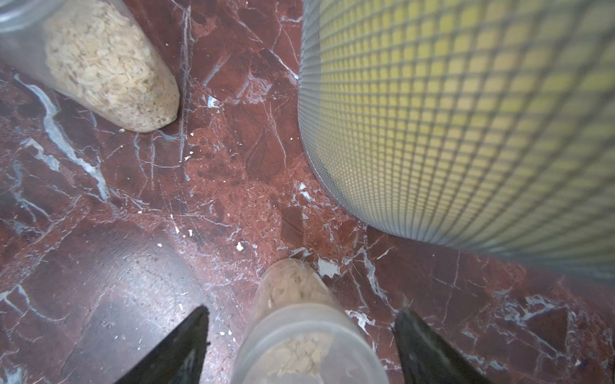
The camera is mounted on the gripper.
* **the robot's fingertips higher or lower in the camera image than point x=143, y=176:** Lower
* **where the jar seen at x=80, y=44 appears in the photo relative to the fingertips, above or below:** Above
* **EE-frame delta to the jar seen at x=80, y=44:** Left by 13 cm, up by 10 cm and forward by 9 cm
